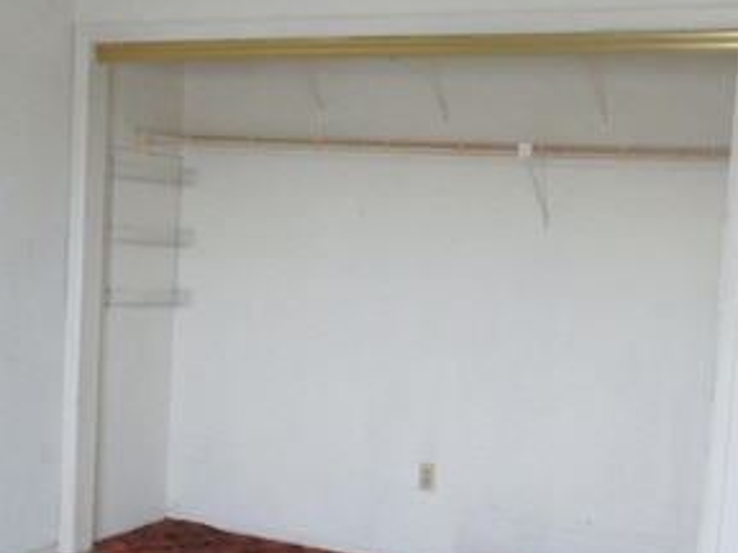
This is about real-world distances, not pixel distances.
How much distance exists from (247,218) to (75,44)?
1.04 metres

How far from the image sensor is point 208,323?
4.81 meters

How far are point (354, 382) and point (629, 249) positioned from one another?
4.33 ft

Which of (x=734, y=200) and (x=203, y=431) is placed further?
(x=203, y=431)

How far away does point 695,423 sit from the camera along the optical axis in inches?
154

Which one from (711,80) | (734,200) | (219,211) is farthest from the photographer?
(219,211)

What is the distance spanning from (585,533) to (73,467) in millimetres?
2098

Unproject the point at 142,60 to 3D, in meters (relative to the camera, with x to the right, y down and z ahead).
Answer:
(-0.88, -0.83, 4.13)

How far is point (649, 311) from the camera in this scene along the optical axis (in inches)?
157

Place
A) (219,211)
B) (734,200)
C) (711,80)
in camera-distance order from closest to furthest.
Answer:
(734,200), (711,80), (219,211)

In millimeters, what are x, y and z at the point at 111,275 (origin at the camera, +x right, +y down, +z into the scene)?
(-1086, 0, 4446)

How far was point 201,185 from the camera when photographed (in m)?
4.83

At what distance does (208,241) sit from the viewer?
4.81 metres

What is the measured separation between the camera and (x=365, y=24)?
3.66 meters

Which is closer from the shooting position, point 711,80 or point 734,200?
point 734,200

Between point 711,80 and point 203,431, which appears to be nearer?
point 711,80

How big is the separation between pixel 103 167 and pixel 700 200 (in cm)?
237

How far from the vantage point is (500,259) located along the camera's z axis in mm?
4244

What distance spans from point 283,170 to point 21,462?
1.66 metres

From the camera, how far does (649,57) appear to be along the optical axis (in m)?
3.99

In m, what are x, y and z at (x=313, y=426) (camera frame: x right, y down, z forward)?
(-0.24, 0.67, 4.61)

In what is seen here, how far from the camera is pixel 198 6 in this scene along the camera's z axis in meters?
3.97

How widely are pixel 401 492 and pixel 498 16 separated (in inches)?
81.3
